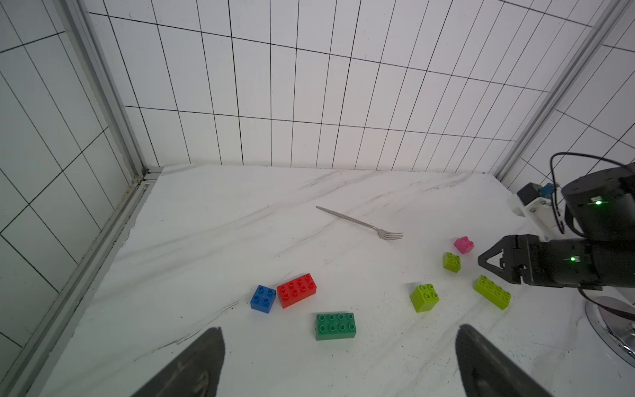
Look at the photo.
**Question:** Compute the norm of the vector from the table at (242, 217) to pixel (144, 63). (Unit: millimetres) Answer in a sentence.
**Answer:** The distance separating the table at (242, 217) and pixel (144, 63) is roughly 367 millimetres.

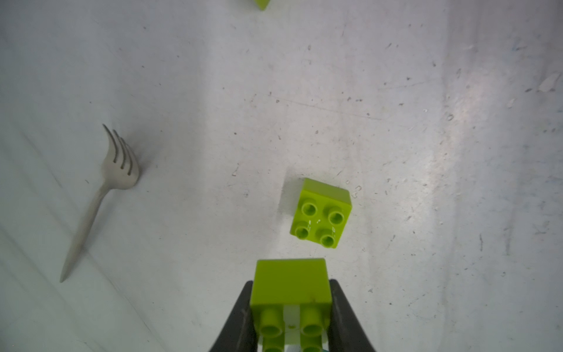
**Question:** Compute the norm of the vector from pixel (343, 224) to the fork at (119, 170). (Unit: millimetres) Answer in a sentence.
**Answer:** The distance separating pixel (343, 224) and the fork at (119, 170) is roughly 157 millimetres.

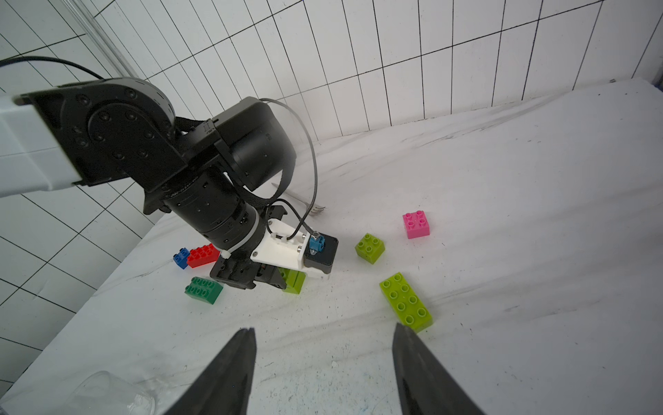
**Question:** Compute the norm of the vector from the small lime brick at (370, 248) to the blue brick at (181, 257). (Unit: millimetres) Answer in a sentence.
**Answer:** The distance separating the small lime brick at (370, 248) and the blue brick at (181, 257) is roughly 400 millimetres.

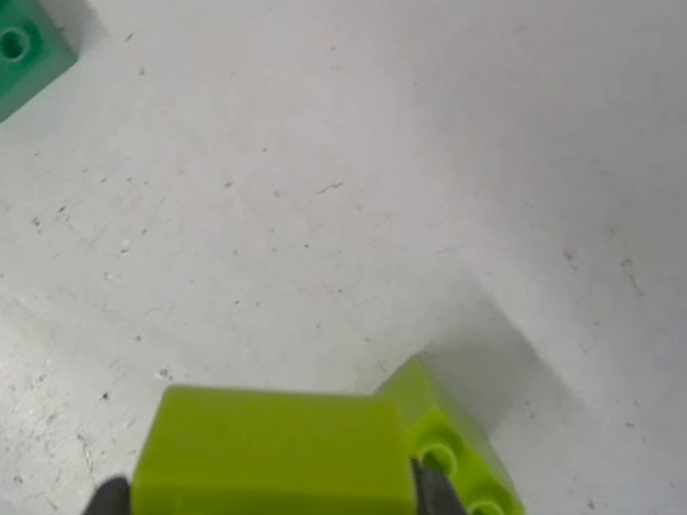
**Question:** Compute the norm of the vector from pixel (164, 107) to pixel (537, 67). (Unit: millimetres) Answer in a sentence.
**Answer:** The distance separating pixel (164, 107) and pixel (537, 67) is roughly 112 millimetres.

